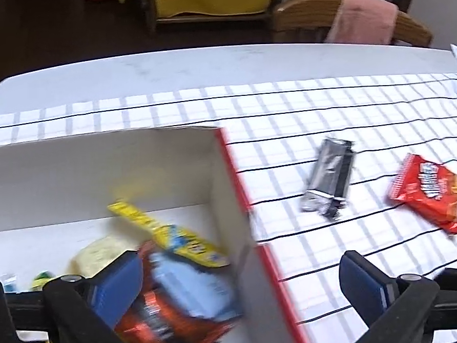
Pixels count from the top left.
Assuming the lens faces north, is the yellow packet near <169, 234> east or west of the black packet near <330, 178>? west
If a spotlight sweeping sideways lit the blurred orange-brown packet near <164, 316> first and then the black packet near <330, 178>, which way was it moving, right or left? right
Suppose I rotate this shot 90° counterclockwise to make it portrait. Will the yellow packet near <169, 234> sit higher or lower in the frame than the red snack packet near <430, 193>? lower
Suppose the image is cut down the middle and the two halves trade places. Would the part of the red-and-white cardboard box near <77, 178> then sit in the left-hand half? no
